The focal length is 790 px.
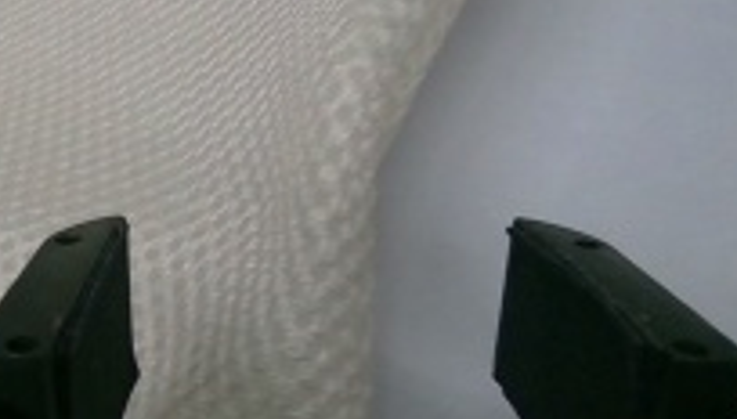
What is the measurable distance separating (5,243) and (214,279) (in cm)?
4.1

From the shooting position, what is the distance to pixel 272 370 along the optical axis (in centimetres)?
9.6

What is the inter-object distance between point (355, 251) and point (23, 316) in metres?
0.043

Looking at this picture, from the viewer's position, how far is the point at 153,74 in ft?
0.532

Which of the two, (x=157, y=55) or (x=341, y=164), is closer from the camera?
(x=341, y=164)

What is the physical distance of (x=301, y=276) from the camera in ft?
0.323

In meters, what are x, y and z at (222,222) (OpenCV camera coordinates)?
(-0.024, 0.002, 0.127)

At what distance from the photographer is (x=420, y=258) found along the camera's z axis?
14.0 centimetres

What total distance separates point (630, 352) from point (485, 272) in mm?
62

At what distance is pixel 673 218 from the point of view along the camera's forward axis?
139mm

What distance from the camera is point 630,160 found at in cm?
14.7

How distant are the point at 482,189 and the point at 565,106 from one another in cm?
2.4

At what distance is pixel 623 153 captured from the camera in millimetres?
148

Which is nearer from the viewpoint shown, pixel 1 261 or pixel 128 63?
pixel 1 261

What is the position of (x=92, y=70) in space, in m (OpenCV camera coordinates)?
(-0.060, -0.030, 0.165)

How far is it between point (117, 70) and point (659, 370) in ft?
0.419

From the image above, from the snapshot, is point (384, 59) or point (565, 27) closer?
point (384, 59)

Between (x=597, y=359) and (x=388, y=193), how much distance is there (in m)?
0.071

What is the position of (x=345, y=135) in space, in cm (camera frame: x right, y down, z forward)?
(-0.4, -1.0, 11.1)

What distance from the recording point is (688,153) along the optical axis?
0.146 m

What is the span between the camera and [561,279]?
0.089 m
